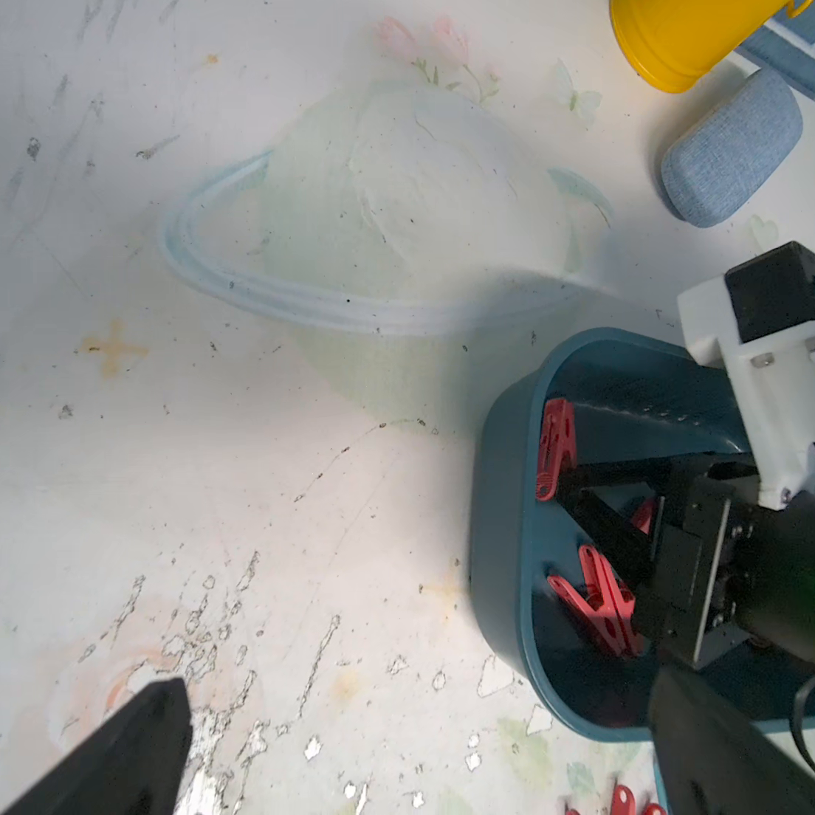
[request] How much lateral travel brings the tool tip in line with the red clothespin at <609, 604>?
[reply] 10.3 cm right.
[request] What's the depth of the red clip at <560, 441> in this frame?
[reply] 27.0 cm.
[request] Does the end effector need a leftward or rightward shift to align with the red clip at <560, 441>?
[reply] Right.
